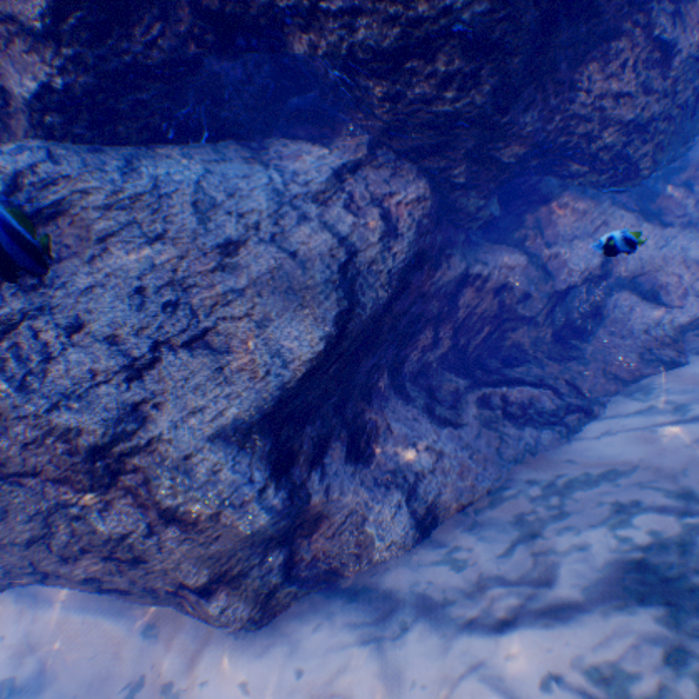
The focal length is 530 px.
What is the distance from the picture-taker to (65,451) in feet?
12.2

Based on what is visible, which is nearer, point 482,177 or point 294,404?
point 294,404

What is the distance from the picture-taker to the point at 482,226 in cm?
560

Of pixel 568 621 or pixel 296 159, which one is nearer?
pixel 568 621

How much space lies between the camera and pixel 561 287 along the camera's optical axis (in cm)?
621

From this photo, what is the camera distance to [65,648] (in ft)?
16.1

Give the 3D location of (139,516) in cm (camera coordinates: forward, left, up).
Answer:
(401, 151, -120)

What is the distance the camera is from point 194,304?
3885 mm

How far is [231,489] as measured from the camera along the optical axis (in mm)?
3897

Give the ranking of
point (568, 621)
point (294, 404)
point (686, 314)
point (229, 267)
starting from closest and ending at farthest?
point (568, 621), point (229, 267), point (294, 404), point (686, 314)

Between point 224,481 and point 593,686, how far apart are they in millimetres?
2563

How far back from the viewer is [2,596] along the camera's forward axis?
5381mm

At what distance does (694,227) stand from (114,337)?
6483mm

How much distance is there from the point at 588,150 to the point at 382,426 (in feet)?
10.5

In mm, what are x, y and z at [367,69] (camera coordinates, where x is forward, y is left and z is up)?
(3588, -134, 1907)

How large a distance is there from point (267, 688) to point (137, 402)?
7.27ft

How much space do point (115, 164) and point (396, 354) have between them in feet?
9.55

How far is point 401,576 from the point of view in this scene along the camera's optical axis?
410cm

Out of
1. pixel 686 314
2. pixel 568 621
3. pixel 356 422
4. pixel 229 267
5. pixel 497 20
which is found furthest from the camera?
pixel 686 314

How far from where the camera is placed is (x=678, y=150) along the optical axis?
5.60 metres

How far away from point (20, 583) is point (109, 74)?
15.3 feet

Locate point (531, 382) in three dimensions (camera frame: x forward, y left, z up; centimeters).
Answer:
(568, -199, -36)
